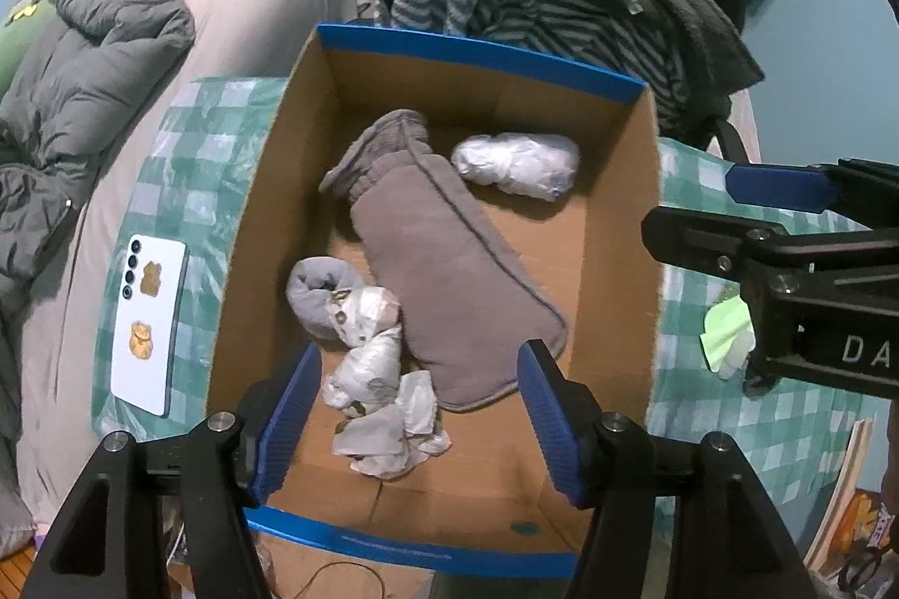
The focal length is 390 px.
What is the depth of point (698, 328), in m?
0.275
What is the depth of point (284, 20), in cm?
76.0
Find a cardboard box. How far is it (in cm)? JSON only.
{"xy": [482, 69], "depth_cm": 23.3}
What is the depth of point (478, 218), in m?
0.264
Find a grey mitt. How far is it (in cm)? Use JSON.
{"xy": [448, 274], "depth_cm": 24.4}
